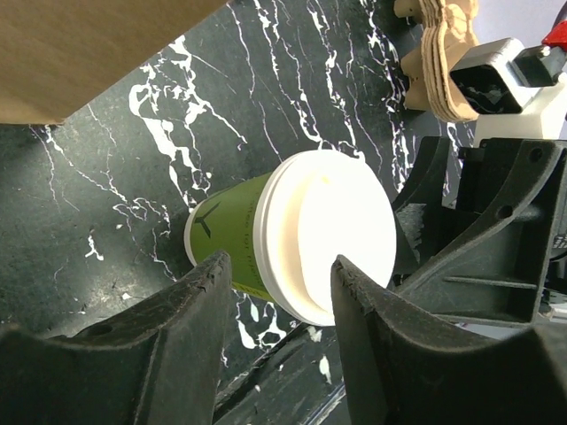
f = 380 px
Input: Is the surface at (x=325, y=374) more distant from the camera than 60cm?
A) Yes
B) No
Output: B
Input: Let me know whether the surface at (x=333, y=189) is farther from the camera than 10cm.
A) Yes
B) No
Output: A
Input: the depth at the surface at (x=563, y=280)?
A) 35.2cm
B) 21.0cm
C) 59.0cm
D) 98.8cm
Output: A
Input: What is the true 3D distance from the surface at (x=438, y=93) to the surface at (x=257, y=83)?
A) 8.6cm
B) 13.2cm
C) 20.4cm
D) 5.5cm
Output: C
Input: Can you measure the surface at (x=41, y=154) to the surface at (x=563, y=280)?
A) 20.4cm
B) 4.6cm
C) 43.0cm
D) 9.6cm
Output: C
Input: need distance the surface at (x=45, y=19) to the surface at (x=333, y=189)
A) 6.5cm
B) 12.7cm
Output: B
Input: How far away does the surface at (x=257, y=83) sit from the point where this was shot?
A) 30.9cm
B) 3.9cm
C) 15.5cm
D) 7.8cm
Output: A
